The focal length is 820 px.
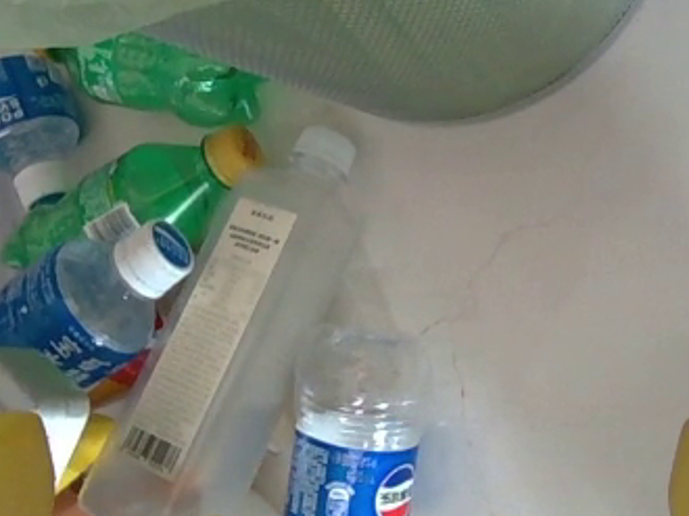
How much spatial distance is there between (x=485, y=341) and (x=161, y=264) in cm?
15.4

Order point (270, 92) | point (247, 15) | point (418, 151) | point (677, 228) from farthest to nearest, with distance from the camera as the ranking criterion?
point (270, 92), point (418, 151), point (677, 228), point (247, 15)

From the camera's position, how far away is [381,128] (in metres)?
0.425

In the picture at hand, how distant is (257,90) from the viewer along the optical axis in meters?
0.448

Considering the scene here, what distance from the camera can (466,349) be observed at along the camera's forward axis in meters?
0.397

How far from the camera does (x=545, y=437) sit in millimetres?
378

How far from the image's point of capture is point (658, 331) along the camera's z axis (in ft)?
1.173

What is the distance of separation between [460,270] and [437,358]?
0.044m

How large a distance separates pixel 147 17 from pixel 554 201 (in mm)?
249

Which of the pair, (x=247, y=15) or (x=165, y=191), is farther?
(x=165, y=191)

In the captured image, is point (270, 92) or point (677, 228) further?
point (270, 92)

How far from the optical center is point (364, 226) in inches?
16.70

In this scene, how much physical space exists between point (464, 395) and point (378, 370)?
4.3 centimetres

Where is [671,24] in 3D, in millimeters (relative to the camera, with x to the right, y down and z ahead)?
(148, -106, 360)

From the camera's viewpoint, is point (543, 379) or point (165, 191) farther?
point (165, 191)

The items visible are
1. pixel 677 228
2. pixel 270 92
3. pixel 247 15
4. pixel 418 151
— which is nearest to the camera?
pixel 247 15

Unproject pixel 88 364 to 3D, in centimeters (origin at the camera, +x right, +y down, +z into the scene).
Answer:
(-11.4, 4.7, 37.3)

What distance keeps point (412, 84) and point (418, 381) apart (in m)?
0.145

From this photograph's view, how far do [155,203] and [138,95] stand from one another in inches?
2.52

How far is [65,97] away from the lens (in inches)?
19.64

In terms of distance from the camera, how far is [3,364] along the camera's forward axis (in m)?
0.277

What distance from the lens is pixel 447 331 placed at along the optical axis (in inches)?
15.81

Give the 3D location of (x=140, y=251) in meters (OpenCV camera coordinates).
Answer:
(-0.090, -0.003, 0.366)
